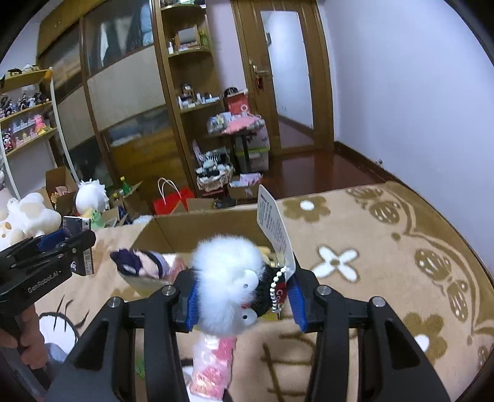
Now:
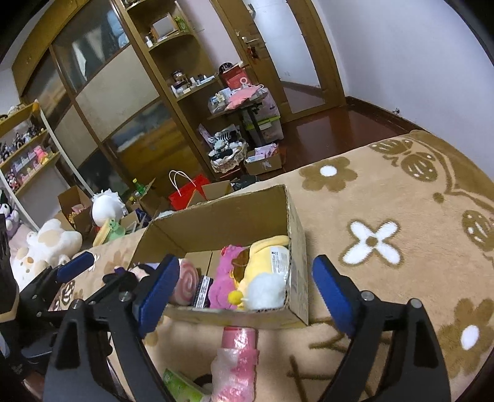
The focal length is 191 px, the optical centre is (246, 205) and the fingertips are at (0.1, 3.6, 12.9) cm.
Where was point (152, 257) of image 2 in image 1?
[149, 247]
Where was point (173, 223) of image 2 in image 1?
[172, 223]
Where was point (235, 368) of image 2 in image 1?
[217, 350]
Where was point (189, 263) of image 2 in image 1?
[181, 259]
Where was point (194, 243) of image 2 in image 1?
[182, 244]
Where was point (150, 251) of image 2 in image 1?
[148, 242]
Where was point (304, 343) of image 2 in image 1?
[276, 333]
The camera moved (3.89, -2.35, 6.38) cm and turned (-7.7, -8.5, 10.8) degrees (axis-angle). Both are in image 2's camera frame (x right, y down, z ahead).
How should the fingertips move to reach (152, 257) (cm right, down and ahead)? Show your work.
Match in image 1: (149, 247)
Lens distortion: large, but it has little effect on this depth
Without the rotation = (149, 247) rotated by (7.7, 8.5, -10.8) degrees = (190, 233)
Parallax in x = 190 − 152 = 38 px
Pixels from centre = 190 − 246 = -56 px
Depth = (focal length × move right − pixels from centre × move ahead) ÷ parallax = (191 × 3.89 − (-56) × 6.38) ÷ 38 = (742.99 − (-357.28)) ÷ 38 = 1100.27 ÷ 38 = 29.0 cm
Right of the camera ≈ -16.1 cm
Down from the camera ≈ 8.8 cm
From the fingertips = (right, down, depth) − fingertips = (-16.1, 8.8, 29.0) − (0.1, 3.6, 12.9) = (-16.2, 5.2, 16.1) cm
Between the fingers? no
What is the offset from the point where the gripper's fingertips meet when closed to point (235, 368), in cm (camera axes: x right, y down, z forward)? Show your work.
Match in image 1: (217, 350)
Lens distortion: too large to triangulate
Depth by eye ≈ 16.5 cm
Right of the camera ≈ -1.2 cm
Down from the camera ≈ 19.4 cm
From the fingertips = (right, down, depth) − fingertips = (-1.2, 19.4, 16.5) − (0.1, 3.6, 12.9) = (-1.3, 15.8, 3.6) cm
Between the fingers? no
